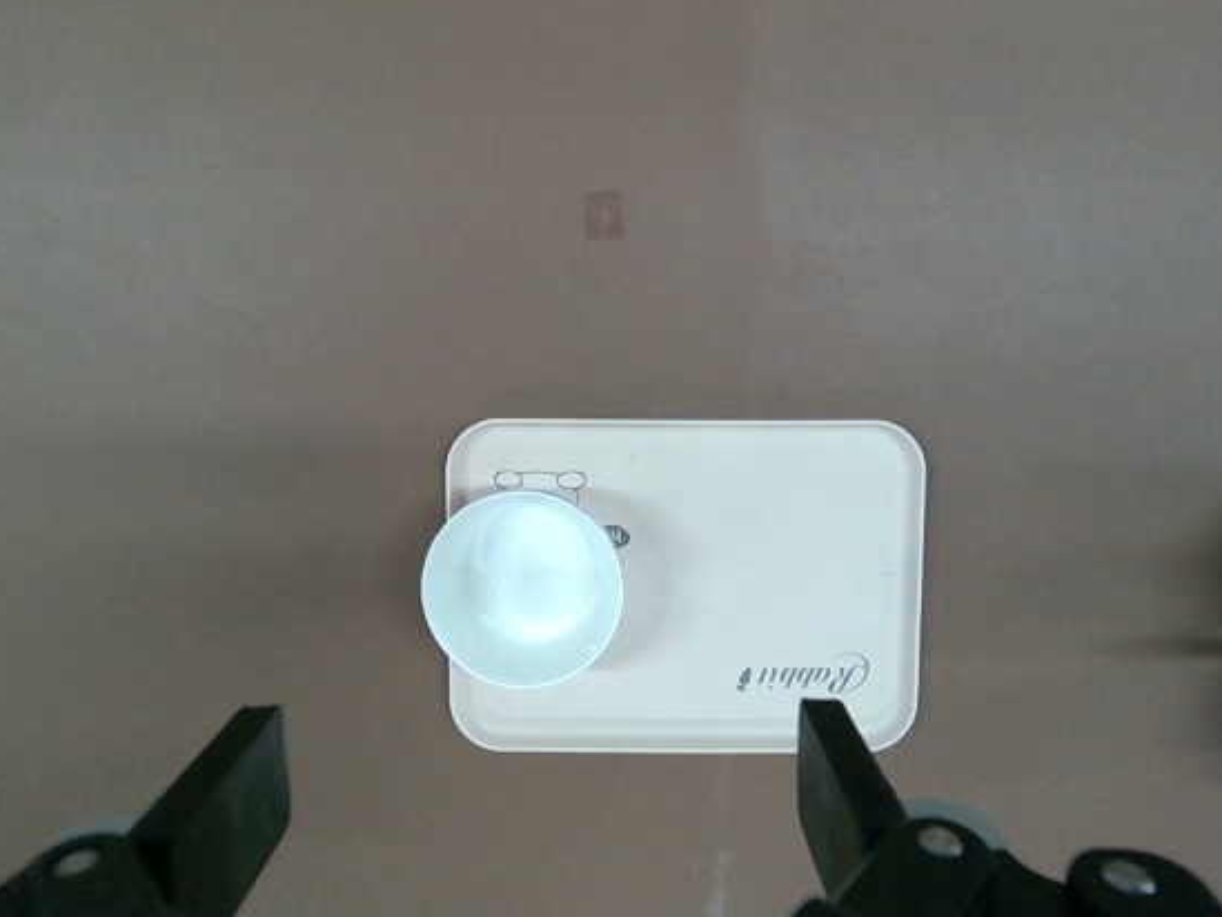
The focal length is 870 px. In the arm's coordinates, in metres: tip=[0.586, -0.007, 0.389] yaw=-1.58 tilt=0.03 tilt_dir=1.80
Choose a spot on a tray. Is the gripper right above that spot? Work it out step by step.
Tray: at (769, 537)
Going straight down, the gripper lands at: (601, 431)
Offset right in the image ≈ 0.108 m
Offset up in the image ≈ -0.070 m
Image right, in the arm's axes = (cos(yaw), sin(yaw)) = (cos(-1.58), sin(-1.58)) = (-0.009, -1.000)
Image up, in the arm's axes = (-sin(yaw), cos(yaw)) = (1.000, -0.009)
Move = offset right · image right + offset up · image up = 0.108 · (-0.009, -1.000) + (-0.070) · (1.000, -0.009) = (-0.071, -0.107) m
Target = tip + move = (0.586, -0.007) + (-0.071, -0.107) = (0.515, -0.114) m
Distance to move = √((-0.071)² + (-0.107)²) = 0.128 m
Lined up (within 0.02 m)? 0.128 ≥ 0.02, so no
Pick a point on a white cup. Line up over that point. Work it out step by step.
White cup: at (521, 582)
Going straight down, the gripper lands at: (601, 431)
Offset right in the image ≈ -0.051 m
Offset up in the image ≈ -0.092 m
Image right, in the arm's axes = (cos(yaw), sin(yaw)) = (cos(-1.58), sin(-1.58)) = (-0.009, -1.000)
Image up, in the arm's axes = (-sin(yaw), cos(yaw)) = (1.000, -0.009)
Move = offset right · image right + offset up · image up = -0.051 · (-0.009, -1.000) + (-0.092) · (1.000, -0.009) = (-0.092, 0.052) m
Target = tip + move = (0.586, -0.007) + (-0.092, 0.052) = (0.494, 0.045) m
Distance to move = √((-0.092)² + 0.052²) = 0.106 m
Lined up already (within 0.02 m)? 0.106 ≥ 0.02, so no
